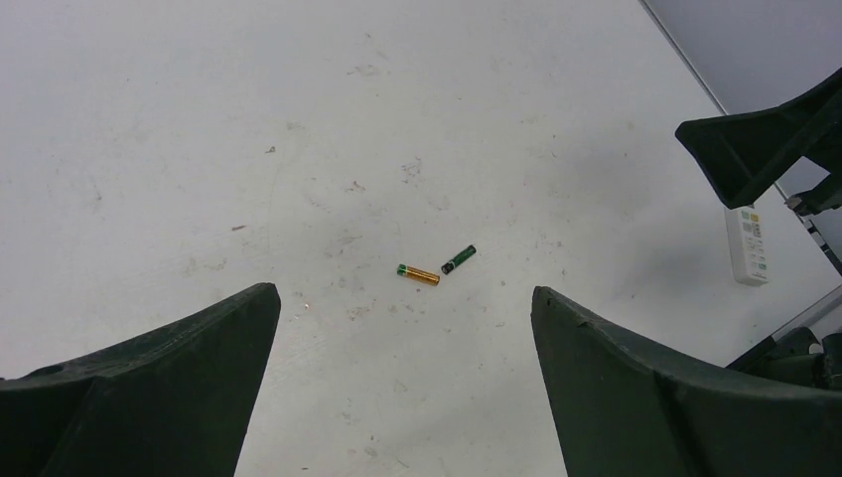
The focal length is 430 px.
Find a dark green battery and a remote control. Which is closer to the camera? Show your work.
Dark green battery: at (459, 260), depth ≈ 45.2 cm
Remote control: at (747, 246), depth ≈ 55.4 cm
Comparison: 45.2 < 55.4
Closer to the camera: dark green battery
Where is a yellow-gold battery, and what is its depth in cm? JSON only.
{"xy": [418, 274], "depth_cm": 43.4}
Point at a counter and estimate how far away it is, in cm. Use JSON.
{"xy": [200, 149], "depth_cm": 43.0}
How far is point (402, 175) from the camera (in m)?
0.48
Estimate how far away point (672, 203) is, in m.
0.56
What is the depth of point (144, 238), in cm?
38.8
